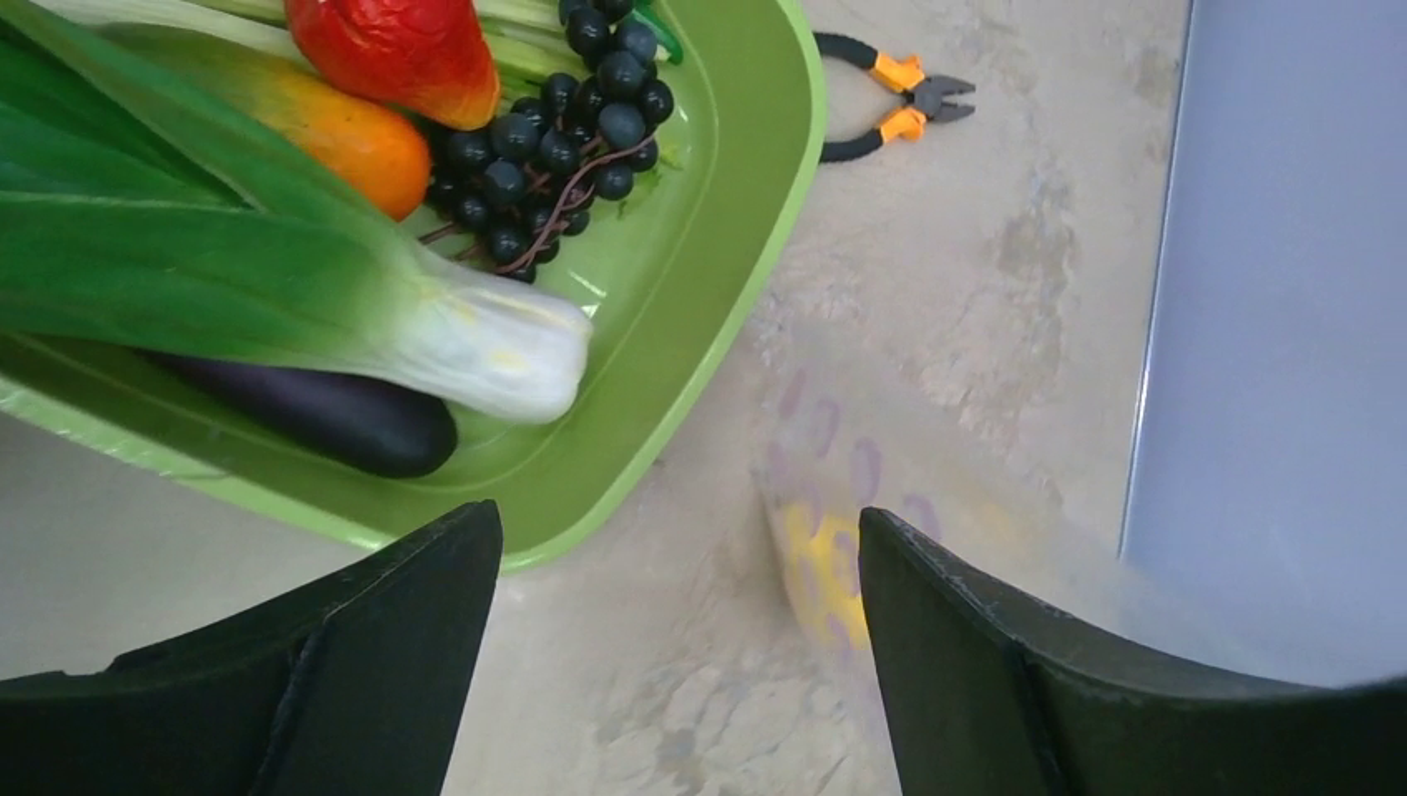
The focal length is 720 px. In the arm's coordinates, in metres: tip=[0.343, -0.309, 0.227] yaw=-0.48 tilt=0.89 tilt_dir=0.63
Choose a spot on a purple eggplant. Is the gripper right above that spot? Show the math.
Purple eggplant: pixel (374, 423)
Spot straight below the gripper: (475, 423)
Offset right in the image ≈ -0.046 m
Offset up in the image ≈ 0.006 m
Image right, in the arm's axes = (cos(yaw), sin(yaw)) = (cos(-0.48), sin(-0.48)) = (0.887, -0.462)
Image up, in the arm's axes = (-sin(yaw), cos(yaw)) = (0.462, 0.887)
Move = offset right × image right + offset up × image up = -0.046 × (0.887, -0.462) + 0.006 × (0.462, 0.887) = (-0.038, 0.027) m
Goal = tip + move = (0.343, -0.309) + (-0.038, 0.027) = (0.305, -0.282) m
Distance to move = √((-0.038)² + 0.027²) = 0.047 m
Lined up (within 0.02 m)? 0.047 ≥ 0.02, so no
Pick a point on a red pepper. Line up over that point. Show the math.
Red pepper: pixel (397, 50)
Spot straight below the gripper: (475, 423)
Offset right in the image ≈ -0.040 m
Offset up in the image ≈ 0.130 m
Image right, in the arm's axes = (cos(yaw), sin(yaw)) = (cos(-0.48), sin(-0.48)) = (0.887, -0.462)
Image up, in the arm's axes = (-sin(yaw), cos(yaw)) = (0.462, 0.887)
Move = offset right × image right + offset up × image up = -0.040 × (0.887, -0.462) + 0.130 × (0.462, 0.887) = (0.025, 0.134) m
Goal = tip + move = (0.343, -0.309) + (0.025, 0.134) = (0.368, -0.175) m
Distance to move = √(0.025² + 0.134²) = 0.136 m
Lined up to begin with (within 0.02 m)? 0.136 ≥ 0.02, so no
